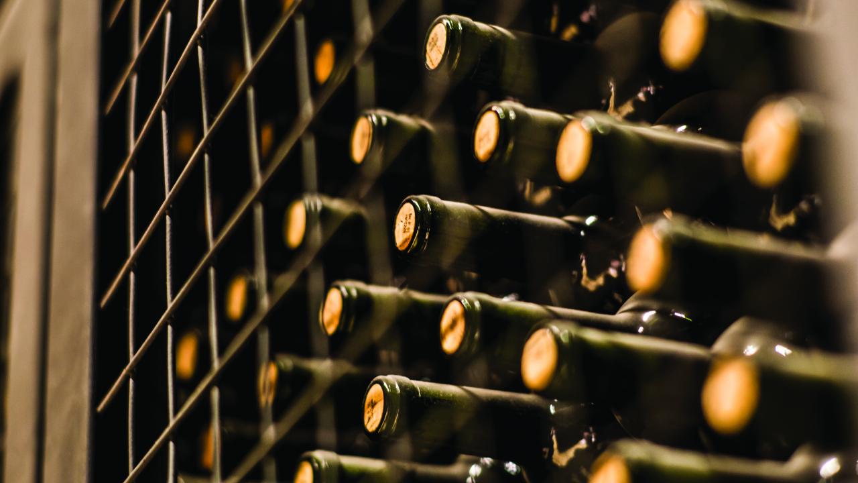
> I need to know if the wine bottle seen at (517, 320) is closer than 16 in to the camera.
nope
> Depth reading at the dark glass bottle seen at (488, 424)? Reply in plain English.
The camera is 24.8 in from the dark glass bottle seen at (488, 424).
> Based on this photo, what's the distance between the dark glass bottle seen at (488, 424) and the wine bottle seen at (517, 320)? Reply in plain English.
That's roughly 1.9 in.
